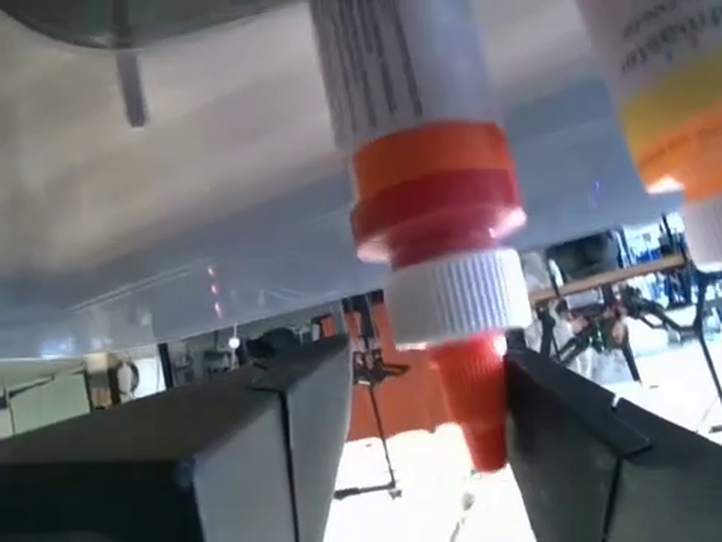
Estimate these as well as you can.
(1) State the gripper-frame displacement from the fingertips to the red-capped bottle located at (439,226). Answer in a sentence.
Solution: Shift 0.001 m right, 0.031 m up and 0.007 m back.
